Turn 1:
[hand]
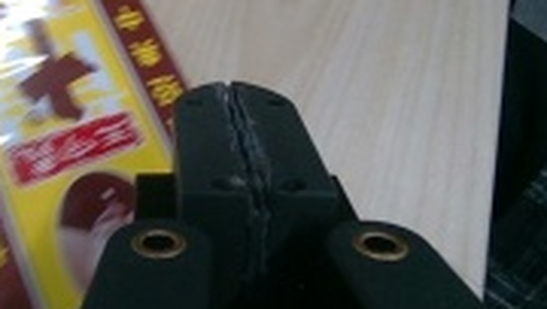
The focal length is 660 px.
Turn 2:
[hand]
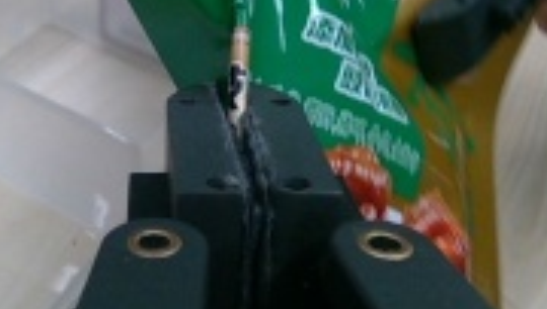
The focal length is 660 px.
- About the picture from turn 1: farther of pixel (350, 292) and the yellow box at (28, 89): the yellow box at (28, 89)
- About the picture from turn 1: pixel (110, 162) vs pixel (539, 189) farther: pixel (539, 189)
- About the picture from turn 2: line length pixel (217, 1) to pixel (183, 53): 2.2 cm
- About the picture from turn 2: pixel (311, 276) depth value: 8.5 cm
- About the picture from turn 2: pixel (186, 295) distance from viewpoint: 6.4 cm
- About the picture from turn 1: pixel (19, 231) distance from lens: 12.4 cm
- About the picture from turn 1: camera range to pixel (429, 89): 20.1 cm
